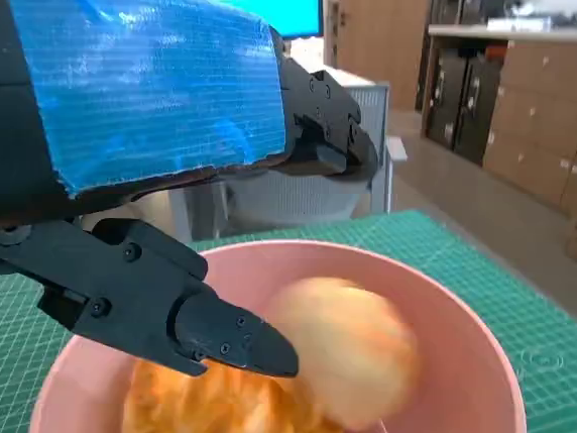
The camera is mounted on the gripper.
Which has the lower depth value, the spot at pixel (571, 107) or the spot at pixel (358, 401)? Answer: the spot at pixel (358, 401)
Measure the straight-line distance from the spot at pixel (127, 90) to the spot at pixel (466, 256). Round it. Say it as you would aloud. Answer: seventeen inches
Which is more close to camera, the spot at pixel (509, 156) or the spot at pixel (466, 256)? Answer: the spot at pixel (466, 256)
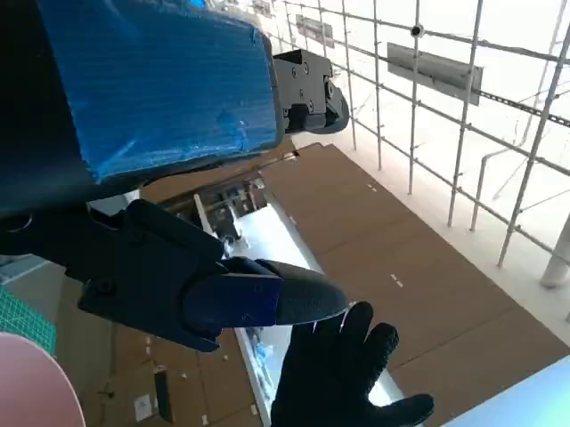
Which has the lower depth value, the spot at pixel (100, 363) or the spot at pixel (500, 218)? Answer: the spot at pixel (100, 363)
Measure the straight-line distance from the spot at pixel (240, 203) to the spot at pixel (390, 121). Round it. Say it as you would aloud. Answer: seventy-two inches
Which is more close to camera, the spot at pixel (240, 203) or the spot at pixel (496, 58)? Answer: the spot at pixel (496, 58)
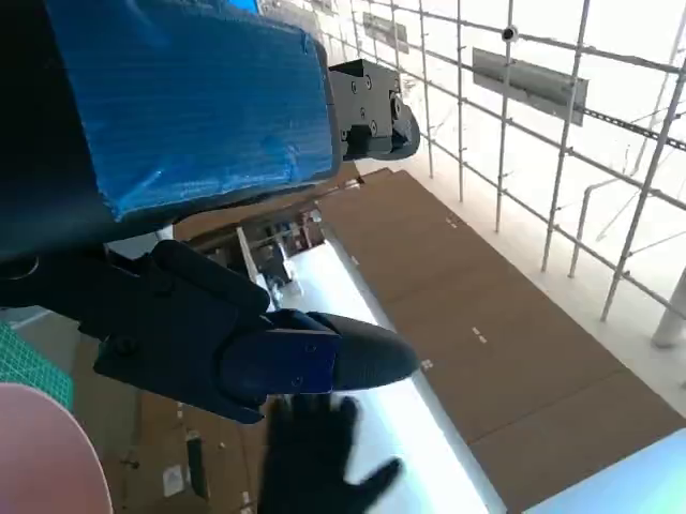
Which has the lower depth value, the spot at pixel (653, 82) or the spot at pixel (651, 283)? Answer: the spot at pixel (653, 82)
Measure the straight-line distance from the spot at pixel (542, 273) to the spot at pixel (445, 44). Round it. Say it as you would aloud. Answer: eighty-two inches
Which is more close to camera, the spot at pixel (394, 190) or the spot at pixel (460, 468)? Answer: the spot at pixel (460, 468)
